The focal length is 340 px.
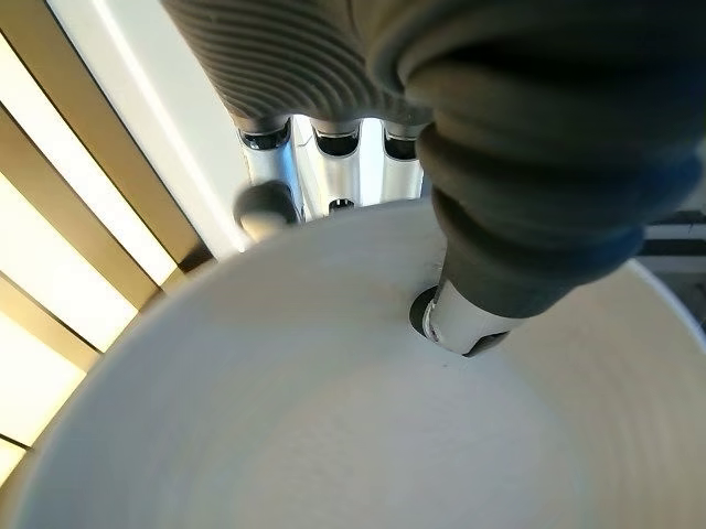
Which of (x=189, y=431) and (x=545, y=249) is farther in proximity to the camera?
(x=189, y=431)

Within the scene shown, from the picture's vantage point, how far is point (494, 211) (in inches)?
3.04

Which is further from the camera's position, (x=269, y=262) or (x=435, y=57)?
(x=269, y=262)

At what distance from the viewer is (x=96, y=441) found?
5.92 inches

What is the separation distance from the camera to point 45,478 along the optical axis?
13.4 cm

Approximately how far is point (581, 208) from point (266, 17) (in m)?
0.09

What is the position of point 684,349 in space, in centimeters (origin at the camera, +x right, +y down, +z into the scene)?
(16.1, 3.3, 17.1)

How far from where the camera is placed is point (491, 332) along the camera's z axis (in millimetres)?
120

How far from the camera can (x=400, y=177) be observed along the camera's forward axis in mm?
172

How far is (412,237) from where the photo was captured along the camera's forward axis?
0.16 metres

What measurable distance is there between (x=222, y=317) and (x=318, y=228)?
0.215 feet

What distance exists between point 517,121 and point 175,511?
8.52 inches

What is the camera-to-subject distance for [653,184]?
64 millimetres

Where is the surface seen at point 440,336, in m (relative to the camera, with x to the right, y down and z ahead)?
(0.032, 0.021, 0.139)

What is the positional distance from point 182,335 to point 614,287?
0.18 meters

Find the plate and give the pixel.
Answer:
[332, 431]

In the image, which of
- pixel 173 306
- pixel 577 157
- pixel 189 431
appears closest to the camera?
pixel 577 157

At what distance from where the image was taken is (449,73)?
0.213ft
